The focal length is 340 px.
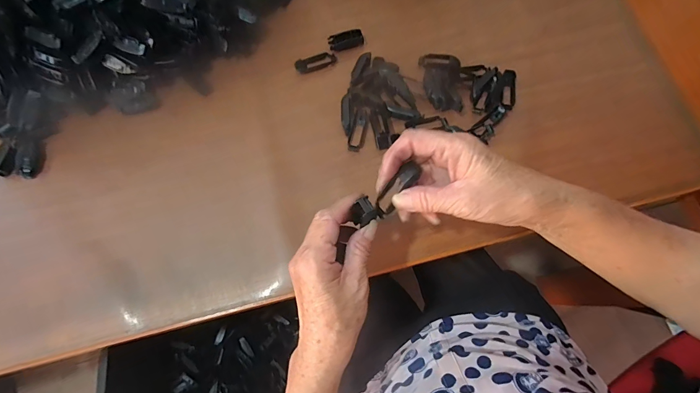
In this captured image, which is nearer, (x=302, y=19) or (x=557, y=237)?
(x=557, y=237)

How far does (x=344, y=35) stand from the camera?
0.482 m

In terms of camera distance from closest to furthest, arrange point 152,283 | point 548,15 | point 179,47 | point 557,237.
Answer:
point 557,237 < point 152,283 < point 179,47 < point 548,15

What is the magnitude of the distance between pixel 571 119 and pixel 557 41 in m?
0.116

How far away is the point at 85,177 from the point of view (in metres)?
0.442

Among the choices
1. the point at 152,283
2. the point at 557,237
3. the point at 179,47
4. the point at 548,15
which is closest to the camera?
the point at 557,237

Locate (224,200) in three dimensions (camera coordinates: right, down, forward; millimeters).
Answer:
(-157, 6, 430)

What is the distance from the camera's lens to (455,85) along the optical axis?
1.492 feet

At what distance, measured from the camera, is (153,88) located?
464 millimetres

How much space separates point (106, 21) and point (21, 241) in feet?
0.935

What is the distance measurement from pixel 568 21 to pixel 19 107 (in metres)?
0.743

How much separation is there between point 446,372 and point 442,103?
1.047 ft

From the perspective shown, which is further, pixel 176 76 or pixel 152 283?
pixel 176 76

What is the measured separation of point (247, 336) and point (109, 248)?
0.522m

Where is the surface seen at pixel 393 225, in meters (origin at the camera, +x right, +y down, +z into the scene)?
(0.052, 0.035, 0.406)

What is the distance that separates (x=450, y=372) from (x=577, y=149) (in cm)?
31.7

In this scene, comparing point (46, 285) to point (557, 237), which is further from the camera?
point (46, 285)

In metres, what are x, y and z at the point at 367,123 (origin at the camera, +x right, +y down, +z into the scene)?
(0.023, -0.095, 0.451)

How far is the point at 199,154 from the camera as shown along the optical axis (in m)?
0.451

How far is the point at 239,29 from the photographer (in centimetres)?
47.4

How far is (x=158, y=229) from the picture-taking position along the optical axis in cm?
41.6

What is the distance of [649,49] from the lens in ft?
1.604

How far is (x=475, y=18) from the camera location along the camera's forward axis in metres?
0.495
